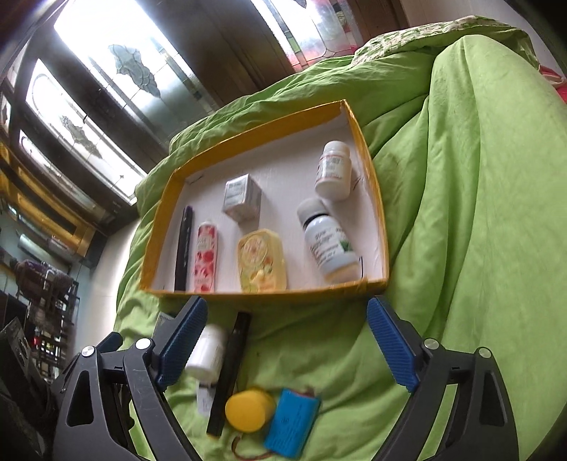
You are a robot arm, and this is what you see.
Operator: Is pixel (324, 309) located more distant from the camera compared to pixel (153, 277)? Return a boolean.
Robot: False
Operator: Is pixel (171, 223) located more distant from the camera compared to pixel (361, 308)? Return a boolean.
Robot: True
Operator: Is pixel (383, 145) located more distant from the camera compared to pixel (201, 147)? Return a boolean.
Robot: False
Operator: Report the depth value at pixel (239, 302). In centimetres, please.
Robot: 21.8 cm.
